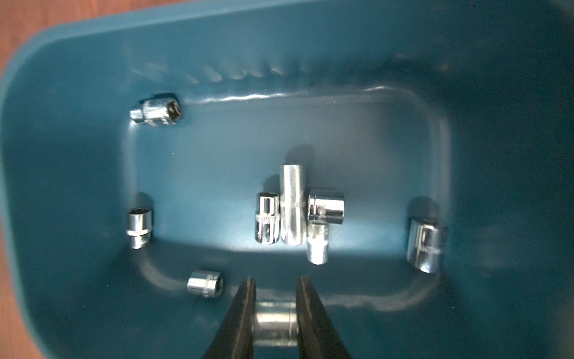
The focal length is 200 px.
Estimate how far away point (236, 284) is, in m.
0.15
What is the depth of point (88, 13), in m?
0.14
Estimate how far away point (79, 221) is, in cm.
12.6
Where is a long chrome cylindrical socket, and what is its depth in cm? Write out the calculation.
Position in the image: (291, 173)
Opposite edges: (292, 164), (294, 245)
Span in the image = sqrt((294 - 292)^2 + (245 - 164)^2) = 81 px
Physical span ≈ 4.8 cm
Depth = focal length * physical span / span in the image = 200 * 4.8 / 81 = 11.9 cm
